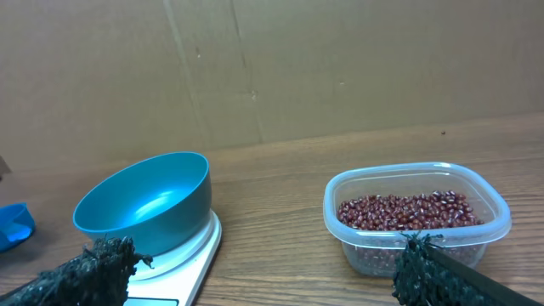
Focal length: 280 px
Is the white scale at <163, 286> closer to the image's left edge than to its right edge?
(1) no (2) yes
(2)
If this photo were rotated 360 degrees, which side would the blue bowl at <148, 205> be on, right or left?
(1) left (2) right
(1)
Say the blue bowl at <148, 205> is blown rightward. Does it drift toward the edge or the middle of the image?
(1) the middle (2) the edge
(1)
